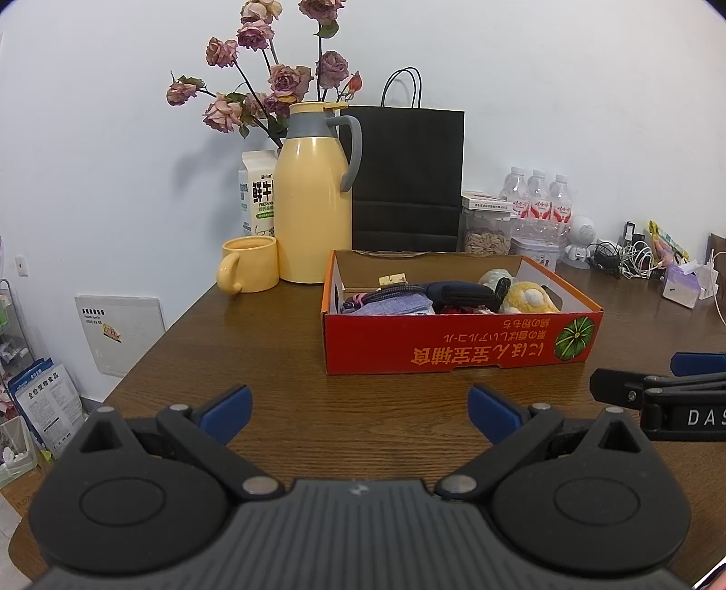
Checking: how far is the yellow thermos jug from my camera right now? Tell me briefly. 0.530 m, roughly.
For my lab report, what is the width of the yellow thermos jug? Tell me briefly. That'd be about 0.135 m.
Work out how far the red cardboard box is from the camera's viewpoint. Tell me briefly. I'd estimate 0.336 m.
How far is the black paper bag at [406, 177] located from the red cardboard box at [458, 347]? Tell me briefly. Somewhere around 0.436 m.
What is the Euclidean distance between the yellow thermos jug at [313, 200] and the yellow plush toy at [529, 297]? Tell me briefly. About 0.359 m, straight-line.
